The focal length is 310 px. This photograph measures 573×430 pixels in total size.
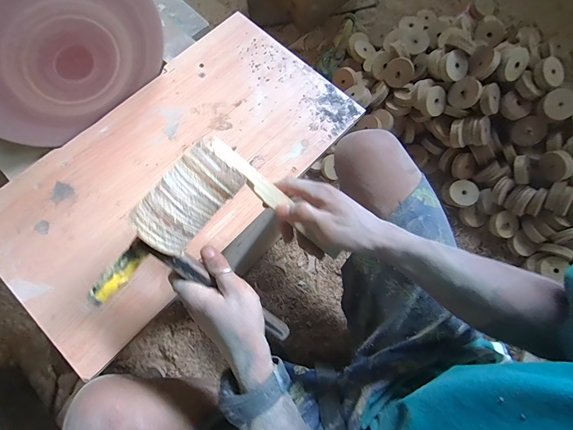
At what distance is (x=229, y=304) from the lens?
299 mm

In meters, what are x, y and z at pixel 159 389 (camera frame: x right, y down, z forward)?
(-0.154, 0.212, 0.372)

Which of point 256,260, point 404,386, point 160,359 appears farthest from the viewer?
point 160,359

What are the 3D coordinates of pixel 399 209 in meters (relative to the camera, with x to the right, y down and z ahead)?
(0.152, -0.008, 0.413)

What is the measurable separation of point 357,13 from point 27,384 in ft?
4.062

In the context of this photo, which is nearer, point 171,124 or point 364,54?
point 171,124

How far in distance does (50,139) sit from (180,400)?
1.339ft

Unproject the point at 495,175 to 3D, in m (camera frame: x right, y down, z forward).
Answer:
(0.479, -0.091, 0.704)

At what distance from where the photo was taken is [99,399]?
348mm

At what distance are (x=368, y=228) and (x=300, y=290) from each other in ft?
1.424

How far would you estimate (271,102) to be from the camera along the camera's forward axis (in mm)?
500

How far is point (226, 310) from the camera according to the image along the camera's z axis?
11.69 inches

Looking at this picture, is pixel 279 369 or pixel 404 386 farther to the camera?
pixel 404 386

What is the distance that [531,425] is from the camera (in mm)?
226

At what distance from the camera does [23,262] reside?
416 mm

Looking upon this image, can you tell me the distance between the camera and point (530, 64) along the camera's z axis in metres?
0.661

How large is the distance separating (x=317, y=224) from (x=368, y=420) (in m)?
0.284

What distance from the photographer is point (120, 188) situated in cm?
45.3

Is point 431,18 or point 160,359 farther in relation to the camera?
point 431,18

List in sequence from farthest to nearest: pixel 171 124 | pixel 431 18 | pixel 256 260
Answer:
1. pixel 431 18
2. pixel 256 260
3. pixel 171 124

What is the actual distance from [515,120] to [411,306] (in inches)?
20.88

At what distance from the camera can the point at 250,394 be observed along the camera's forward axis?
28.2 cm

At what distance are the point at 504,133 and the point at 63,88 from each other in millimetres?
838
